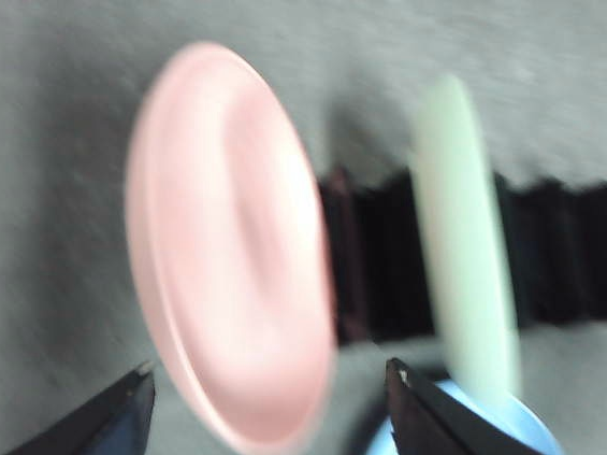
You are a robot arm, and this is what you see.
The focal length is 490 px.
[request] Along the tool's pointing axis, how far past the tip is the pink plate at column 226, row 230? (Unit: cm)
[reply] Roughly 14.6 centimeters ahead of the tips.
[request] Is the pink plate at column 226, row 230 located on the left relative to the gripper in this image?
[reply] Yes.
